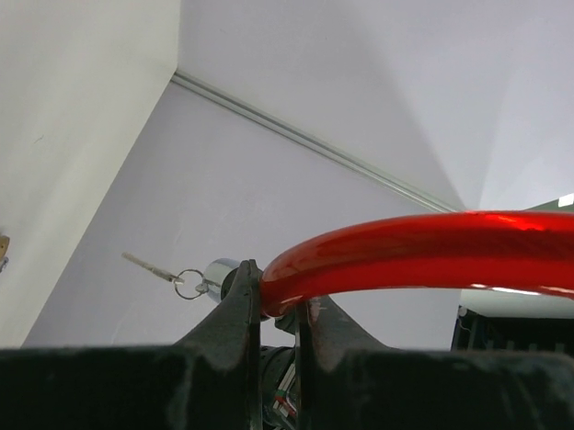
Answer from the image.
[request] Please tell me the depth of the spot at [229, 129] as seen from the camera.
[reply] 100.5 cm or so.
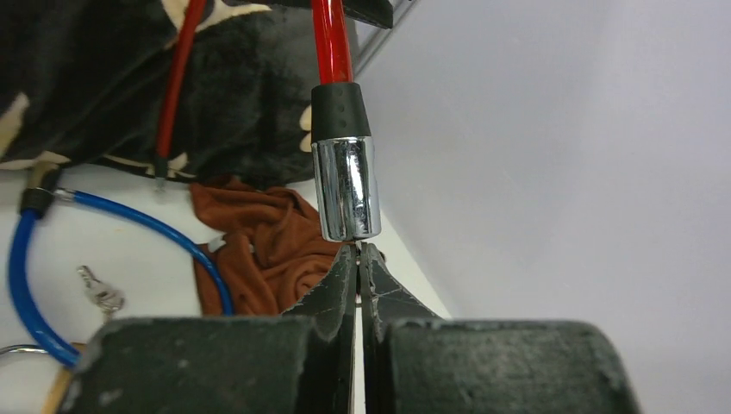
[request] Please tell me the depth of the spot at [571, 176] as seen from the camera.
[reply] 60.5 cm or so.
